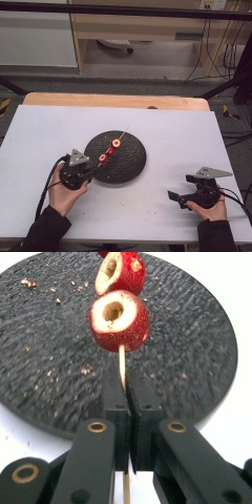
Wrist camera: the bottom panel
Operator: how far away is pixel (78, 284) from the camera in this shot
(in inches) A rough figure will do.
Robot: around 8 inches
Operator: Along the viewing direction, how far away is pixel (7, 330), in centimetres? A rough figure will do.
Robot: around 16 centimetres
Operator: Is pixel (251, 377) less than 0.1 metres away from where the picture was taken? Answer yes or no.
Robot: no
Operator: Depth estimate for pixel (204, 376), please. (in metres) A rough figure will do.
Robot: around 0.17 metres
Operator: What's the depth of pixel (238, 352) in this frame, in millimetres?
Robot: around 186 millimetres
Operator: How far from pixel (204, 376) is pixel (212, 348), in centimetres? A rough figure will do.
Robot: around 3 centimetres
